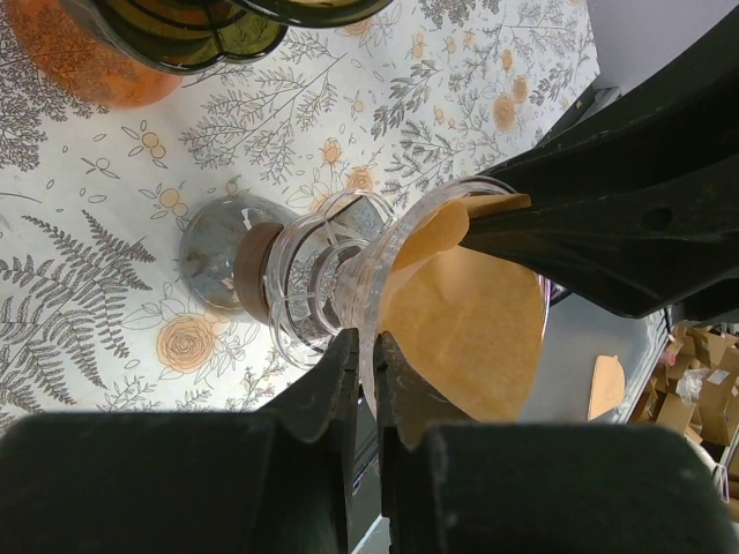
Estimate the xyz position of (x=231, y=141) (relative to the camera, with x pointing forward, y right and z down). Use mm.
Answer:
(311, -97, -97)

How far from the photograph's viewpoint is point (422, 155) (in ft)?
1.405

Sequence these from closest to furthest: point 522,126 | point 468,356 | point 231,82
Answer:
point 468,356, point 231,82, point 522,126

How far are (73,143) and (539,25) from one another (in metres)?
0.506

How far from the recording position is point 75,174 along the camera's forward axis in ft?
0.839

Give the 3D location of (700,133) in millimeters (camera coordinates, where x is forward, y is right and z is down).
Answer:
(140, 103, -46)

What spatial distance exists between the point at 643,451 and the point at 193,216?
0.308 m

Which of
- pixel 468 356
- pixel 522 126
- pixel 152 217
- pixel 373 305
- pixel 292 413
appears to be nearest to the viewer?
pixel 292 413

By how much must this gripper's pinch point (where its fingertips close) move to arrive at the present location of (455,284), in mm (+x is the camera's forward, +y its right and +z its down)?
(42, 38, -18)

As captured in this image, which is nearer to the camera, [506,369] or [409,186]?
[506,369]

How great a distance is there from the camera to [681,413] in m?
3.030

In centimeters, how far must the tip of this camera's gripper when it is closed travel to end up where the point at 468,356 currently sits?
5.8

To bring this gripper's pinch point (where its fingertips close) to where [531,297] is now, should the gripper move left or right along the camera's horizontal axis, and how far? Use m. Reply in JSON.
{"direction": "right", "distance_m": 0.070}

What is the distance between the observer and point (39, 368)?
0.257 m

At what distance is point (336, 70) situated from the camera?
357 mm

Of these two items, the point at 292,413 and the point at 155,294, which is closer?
the point at 292,413

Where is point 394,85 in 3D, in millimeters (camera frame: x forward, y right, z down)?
(396, 20, -173)

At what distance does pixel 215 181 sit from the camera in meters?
0.308

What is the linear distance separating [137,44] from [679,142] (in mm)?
182

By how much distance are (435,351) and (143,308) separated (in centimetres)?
20.4

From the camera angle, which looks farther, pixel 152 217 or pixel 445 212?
pixel 152 217

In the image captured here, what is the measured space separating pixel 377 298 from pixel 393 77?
320 millimetres

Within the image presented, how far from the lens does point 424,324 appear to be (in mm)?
182

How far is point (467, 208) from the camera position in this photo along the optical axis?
0.158 metres

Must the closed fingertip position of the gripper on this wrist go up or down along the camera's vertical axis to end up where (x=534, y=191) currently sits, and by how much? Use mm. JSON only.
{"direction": "up", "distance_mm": 56}

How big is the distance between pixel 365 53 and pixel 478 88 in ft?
0.498

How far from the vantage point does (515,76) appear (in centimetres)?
50.5
